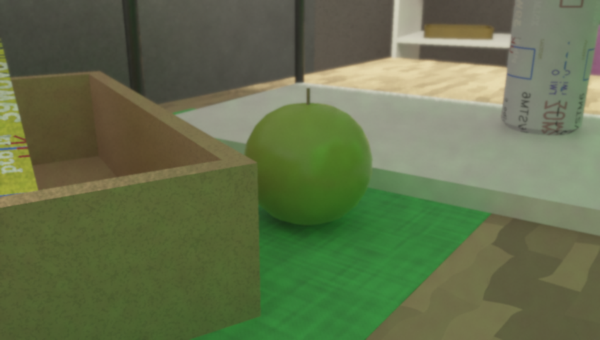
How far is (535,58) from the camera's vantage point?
0.484 metres

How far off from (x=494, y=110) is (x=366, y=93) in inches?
6.28

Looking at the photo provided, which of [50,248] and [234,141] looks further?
[234,141]

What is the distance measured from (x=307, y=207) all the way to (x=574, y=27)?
307mm

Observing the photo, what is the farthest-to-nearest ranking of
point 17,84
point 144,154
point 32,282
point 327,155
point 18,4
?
point 18,4, point 17,84, point 144,154, point 327,155, point 32,282

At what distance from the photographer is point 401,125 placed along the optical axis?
538 millimetres

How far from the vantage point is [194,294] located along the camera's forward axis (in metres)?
0.234

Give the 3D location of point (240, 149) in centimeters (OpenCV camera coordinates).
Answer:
(-5.2, -1.8, 47.9)

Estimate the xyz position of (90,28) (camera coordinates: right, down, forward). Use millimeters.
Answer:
(-324, -218, 847)

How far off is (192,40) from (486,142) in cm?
67.8

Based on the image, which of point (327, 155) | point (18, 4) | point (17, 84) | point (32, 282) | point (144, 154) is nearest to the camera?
point (32, 282)

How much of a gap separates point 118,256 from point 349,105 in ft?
1.454

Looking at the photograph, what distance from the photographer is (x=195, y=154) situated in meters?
0.263

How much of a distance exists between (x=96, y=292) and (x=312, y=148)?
145 mm

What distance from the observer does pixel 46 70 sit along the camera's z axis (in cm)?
80.6

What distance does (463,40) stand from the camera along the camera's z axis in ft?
5.414

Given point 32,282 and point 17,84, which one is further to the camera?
point 17,84

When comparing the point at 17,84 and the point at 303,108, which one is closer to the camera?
the point at 303,108

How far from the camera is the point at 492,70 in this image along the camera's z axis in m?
1.003

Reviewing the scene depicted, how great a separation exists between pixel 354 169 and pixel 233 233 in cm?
10.9

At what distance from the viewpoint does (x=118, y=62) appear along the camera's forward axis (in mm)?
898

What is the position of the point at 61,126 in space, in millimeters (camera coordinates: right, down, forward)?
(-200, -37, 460)

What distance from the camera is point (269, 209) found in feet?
1.095
